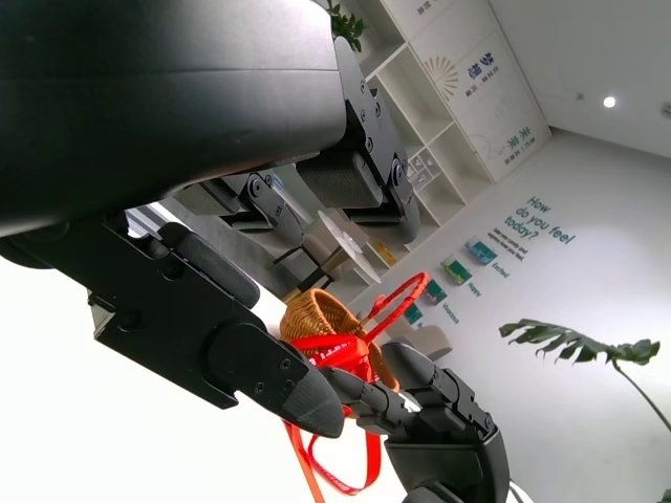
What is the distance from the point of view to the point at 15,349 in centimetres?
26.1

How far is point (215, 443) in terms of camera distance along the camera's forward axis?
34.3cm

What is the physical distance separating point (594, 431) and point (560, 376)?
367mm

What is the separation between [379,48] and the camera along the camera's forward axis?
3.689 meters

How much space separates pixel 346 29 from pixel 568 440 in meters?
3.400

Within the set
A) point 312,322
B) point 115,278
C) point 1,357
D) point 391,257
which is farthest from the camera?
point 391,257

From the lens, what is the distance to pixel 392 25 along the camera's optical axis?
134.04 inches

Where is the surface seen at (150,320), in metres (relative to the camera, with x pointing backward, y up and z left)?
(-0.082, -0.014, 0.038)

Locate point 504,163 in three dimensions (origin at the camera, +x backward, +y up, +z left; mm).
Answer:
(-4032, 853, -1592)

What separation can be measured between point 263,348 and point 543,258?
3476mm

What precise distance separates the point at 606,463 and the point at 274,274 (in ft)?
8.230

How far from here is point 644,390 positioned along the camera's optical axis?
223.8 centimetres

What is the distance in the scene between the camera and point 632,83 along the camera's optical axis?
281.4cm

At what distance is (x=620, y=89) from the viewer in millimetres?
2939

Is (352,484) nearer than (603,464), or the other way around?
(352,484)

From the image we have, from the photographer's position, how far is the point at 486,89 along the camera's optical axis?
373.6cm

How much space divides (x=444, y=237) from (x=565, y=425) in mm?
2073

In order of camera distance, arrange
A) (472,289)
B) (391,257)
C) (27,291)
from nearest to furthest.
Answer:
(27,291)
(472,289)
(391,257)

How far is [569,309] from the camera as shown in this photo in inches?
110.09

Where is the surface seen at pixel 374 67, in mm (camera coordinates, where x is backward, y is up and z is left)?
(-3552, 1579, -288)

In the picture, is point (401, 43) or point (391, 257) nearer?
point (401, 43)

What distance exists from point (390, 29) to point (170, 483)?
3.832 meters

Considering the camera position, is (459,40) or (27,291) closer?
(27,291)
